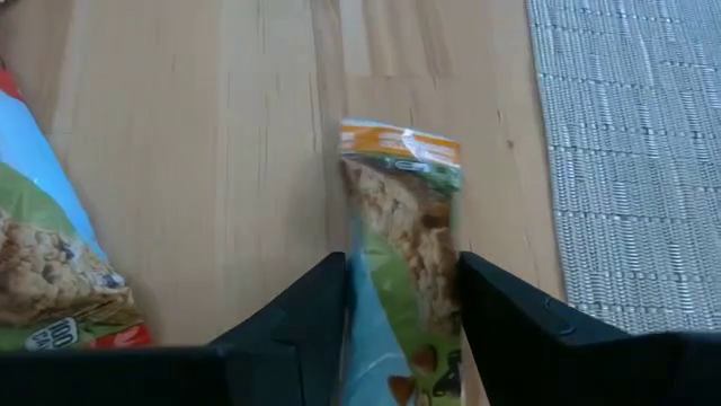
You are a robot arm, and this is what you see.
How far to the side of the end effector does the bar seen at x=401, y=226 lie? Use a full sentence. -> For the fingers to line up with the bar seen at x=401, y=226, the hand should shift 0.2 cm to the left.
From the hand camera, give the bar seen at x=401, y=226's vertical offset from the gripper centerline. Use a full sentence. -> According to the wrist camera, the bar seen at x=401, y=226 sits relative to the claw's center line at 1.9 cm up.
